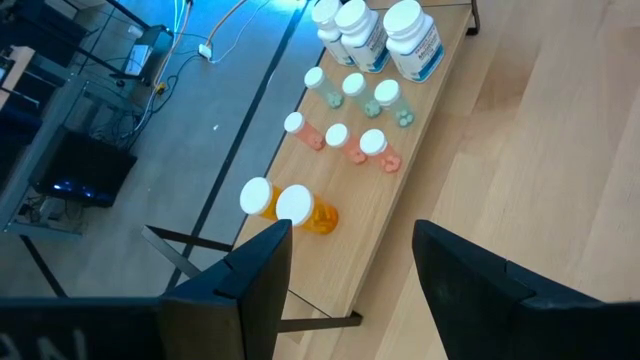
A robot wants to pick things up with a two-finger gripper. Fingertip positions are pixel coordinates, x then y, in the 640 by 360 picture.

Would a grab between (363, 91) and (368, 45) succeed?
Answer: No

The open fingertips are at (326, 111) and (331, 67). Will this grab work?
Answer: Yes

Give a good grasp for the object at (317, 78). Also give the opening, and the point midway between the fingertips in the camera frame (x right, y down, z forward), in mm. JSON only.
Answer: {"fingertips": [[312, 102], [339, 77]], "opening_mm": 48, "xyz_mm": [3, -122, 424]}

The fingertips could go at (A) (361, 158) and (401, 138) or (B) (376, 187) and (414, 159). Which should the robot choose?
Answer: A

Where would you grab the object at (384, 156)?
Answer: [[365, 168], [399, 138]]

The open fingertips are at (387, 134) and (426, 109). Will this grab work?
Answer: No

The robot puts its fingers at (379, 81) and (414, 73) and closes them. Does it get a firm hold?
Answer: No

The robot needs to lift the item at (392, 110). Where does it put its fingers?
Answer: [[377, 117], [414, 92]]

